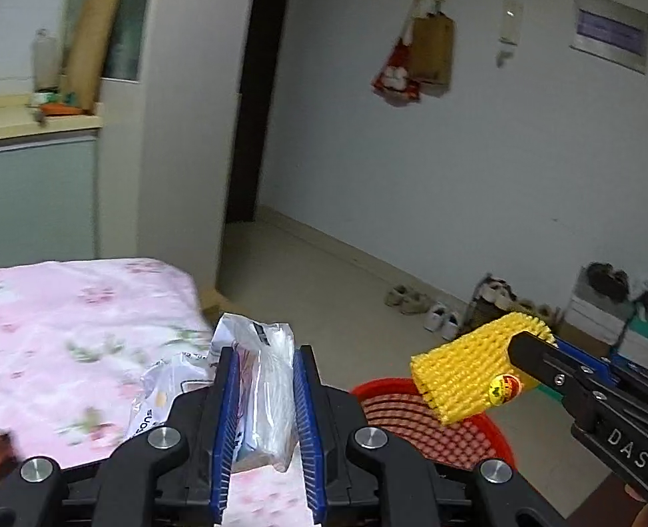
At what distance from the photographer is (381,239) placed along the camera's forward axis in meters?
2.25

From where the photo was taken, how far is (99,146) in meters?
1.09

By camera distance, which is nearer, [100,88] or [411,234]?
[100,88]

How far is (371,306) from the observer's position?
1.96 m

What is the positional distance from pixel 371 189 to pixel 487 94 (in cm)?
82.2

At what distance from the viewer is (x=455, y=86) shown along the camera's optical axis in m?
1.78

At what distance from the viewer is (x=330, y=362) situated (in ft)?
5.01

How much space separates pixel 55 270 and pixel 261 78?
213.5cm

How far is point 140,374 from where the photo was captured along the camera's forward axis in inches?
13.58

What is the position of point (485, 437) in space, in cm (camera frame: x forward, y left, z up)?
(41.1, -18.8, -19.3)

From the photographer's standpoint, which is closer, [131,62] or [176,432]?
[176,432]

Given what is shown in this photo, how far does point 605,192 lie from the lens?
1487 millimetres

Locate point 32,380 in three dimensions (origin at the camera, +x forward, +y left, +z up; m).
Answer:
(0.292, 0.260, -0.109)

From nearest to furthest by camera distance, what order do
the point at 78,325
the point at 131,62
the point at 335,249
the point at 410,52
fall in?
1. the point at 78,325
2. the point at 131,62
3. the point at 410,52
4. the point at 335,249

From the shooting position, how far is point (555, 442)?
51.77 inches

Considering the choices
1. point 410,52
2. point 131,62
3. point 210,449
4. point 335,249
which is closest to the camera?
point 210,449

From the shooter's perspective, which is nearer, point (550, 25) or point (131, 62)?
point (131, 62)

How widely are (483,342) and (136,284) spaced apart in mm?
422

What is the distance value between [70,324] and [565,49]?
199.7 centimetres

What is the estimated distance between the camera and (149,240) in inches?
43.22

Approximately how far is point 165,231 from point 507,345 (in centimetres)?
109.7

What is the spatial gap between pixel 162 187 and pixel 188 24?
1.501 feet

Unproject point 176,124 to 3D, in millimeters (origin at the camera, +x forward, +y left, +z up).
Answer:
(1008, 387, 377)
